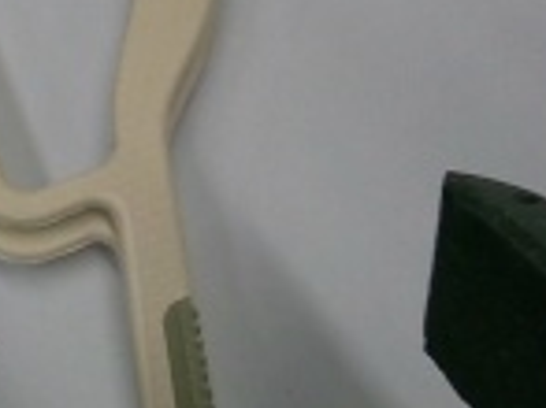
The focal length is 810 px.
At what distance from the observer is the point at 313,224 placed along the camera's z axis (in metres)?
0.152

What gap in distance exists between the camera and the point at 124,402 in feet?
0.444

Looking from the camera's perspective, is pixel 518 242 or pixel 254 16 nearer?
pixel 518 242

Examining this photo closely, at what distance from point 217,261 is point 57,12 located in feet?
0.218

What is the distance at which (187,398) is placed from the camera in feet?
0.426

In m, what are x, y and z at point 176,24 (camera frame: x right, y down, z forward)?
(-0.020, -0.036, 0.160)

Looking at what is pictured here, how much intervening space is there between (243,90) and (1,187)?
0.051 metres

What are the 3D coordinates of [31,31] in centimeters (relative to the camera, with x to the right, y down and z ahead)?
(-5.1, -3.7, 16.6)

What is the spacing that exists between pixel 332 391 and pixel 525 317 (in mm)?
60

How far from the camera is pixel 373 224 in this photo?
0.152 meters

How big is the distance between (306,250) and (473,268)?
0.058 meters

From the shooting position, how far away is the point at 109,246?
147mm

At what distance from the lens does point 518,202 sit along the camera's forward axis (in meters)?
0.094

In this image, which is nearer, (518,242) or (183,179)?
(518,242)

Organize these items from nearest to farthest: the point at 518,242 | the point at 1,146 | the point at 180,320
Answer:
the point at 518,242, the point at 180,320, the point at 1,146

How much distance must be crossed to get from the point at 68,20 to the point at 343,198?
69 mm

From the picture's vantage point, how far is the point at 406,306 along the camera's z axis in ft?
0.480

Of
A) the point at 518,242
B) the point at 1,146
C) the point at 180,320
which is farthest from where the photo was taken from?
the point at 1,146

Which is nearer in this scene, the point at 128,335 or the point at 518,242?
the point at 518,242

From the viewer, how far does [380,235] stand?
15.2cm

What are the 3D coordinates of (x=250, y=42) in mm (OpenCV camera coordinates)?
(-5, -33, 168)

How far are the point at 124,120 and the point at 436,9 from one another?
69 millimetres

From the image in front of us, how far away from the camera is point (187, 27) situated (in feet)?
0.526
